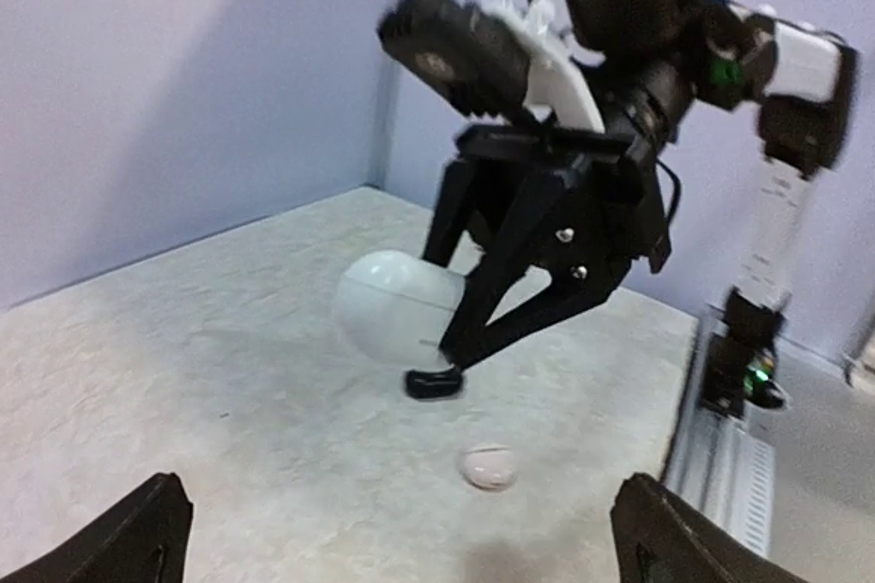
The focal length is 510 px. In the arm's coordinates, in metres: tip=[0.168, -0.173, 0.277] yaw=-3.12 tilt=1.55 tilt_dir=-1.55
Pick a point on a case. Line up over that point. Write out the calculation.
Case: at (394, 307)
Where the gripper would land: below the picture
Offset right in the picture ≈ -0.001 m
Offset up in the picture ≈ 0.087 m
Picture right, in the arm's axes = (cos(yaw), sin(yaw)) = (cos(-3.12), sin(-3.12)) = (-1.000, -0.022)
Picture up, in the arm's axes = (-sin(yaw), cos(yaw)) = (0.022, -1.000)
Move = offset right × picture right + offset up × picture up = -0.001 × (-1.000, -0.022) + 0.087 × (0.022, -1.000) = (0.003, -0.087) m
New position = tip + move = (0.168, -0.173) + (0.003, -0.087) = (0.171, -0.260) m
Distance to move = √(0.003² + (-0.087)²) = 0.087 m
Lined up before moving (within 0.02 m)? 0.087 ≥ 0.02, so no
